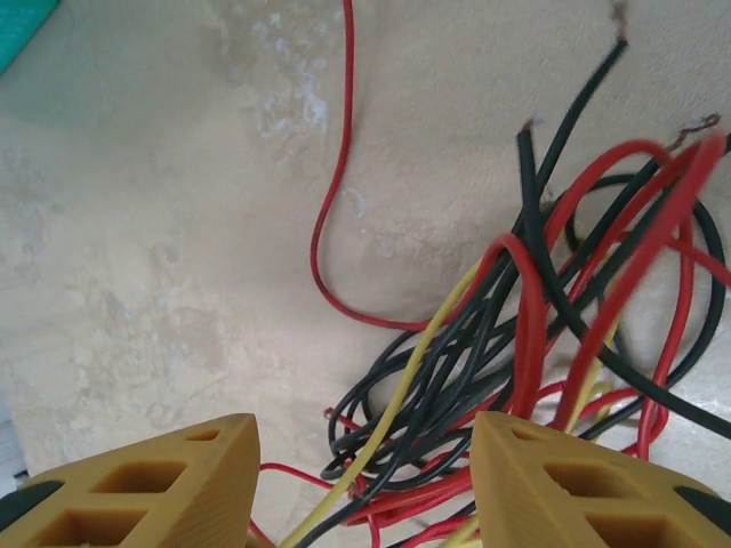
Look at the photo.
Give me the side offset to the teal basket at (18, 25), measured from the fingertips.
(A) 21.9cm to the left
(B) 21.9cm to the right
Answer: (A)
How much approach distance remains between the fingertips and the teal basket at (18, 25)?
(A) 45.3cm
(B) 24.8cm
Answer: (B)
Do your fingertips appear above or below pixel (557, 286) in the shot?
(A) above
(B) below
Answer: (B)
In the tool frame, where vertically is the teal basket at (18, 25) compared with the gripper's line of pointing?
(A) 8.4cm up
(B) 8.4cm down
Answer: (A)
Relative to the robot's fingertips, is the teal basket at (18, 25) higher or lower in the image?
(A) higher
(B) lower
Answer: (A)
